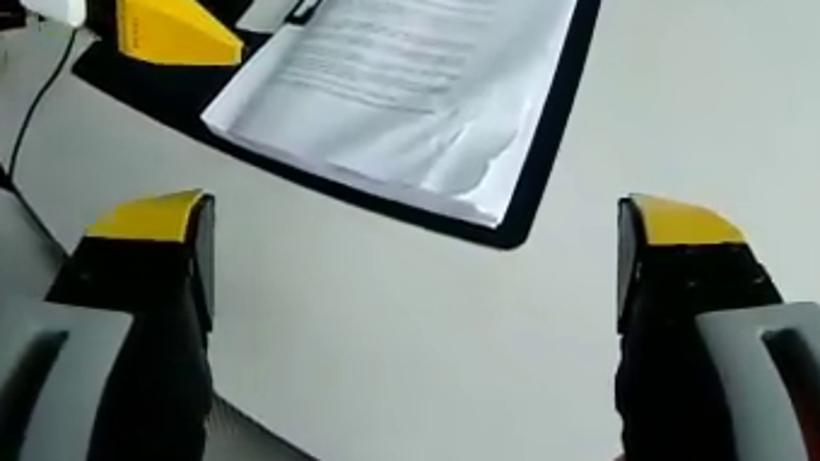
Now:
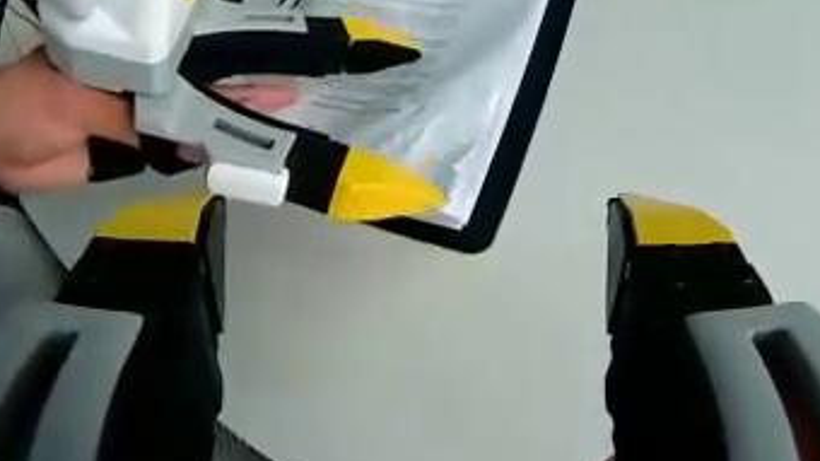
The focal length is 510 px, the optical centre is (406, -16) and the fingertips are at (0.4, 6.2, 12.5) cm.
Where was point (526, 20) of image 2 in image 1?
[553, 32]
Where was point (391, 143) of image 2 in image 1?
[427, 144]
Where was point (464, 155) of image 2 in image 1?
[497, 158]
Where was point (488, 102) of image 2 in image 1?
[520, 109]
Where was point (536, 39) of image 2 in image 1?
[563, 51]
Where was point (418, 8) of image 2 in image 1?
[445, 12]
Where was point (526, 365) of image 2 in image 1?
[555, 355]
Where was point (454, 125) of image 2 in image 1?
[487, 129]
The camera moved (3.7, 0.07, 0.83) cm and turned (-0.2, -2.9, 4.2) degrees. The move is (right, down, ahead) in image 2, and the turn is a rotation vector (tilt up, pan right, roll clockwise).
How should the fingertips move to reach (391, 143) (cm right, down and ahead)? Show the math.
In image 1: (427, 144)
Lens distortion: small
With the camera's turn undone = (427, 144) rotated by (0.2, 2.9, -4.2) degrees = (465, 140)
Parallax in x = 465 - 391 = 74 px
Pixels from centre = 465 - 406 = 59 px
Depth = (focal length * move right - pixels from centre * move ahead) / parallax = (510 * 3.7 - 59 * 0.83) / 74 = (1887 - 48.97) / 74 = 1838.03 / 74 = 24.8 cm
Right of the camera ~ -0.7 cm
Down from the camera ~ 8.1 cm
From the fingertips = (right, down, depth) - fingertips = (-0.7, 8.1, 24.8) - (0.4, 6.2, 12.5) = (-1.1, 1.9, 12.3) cm
Is that point where the fingertips would close? no
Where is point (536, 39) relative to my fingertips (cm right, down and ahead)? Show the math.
In image 1: (563, 51)
Lens distortion: small
With the camera's turn undone = (563, 51) rotated by (0.2, 2.9, -4.2) degrees = (596, 38)
Parallax in x = 596 - 536 = 60 px
Pixels from centre = 596 - 406 = 190 px
Depth = (focal length * move right - pixels from centre * move ahead) / parallax = (510 * 3.7 - 190 * 0.83) / 60 = (1887 - 157.7) / 60 = 1729.3 / 60 = 28.8 cm
Right of the camera ~ 7.6 cm
Down from the camera ~ 3.2 cm
From the fingertips = (right, down, depth) - fingertips = (7.6, 3.2, 28.8) - (0.4, 6.2, 12.5) = (7.2, -3.0, 16.3) cm
Is that point where the fingertips would close? no
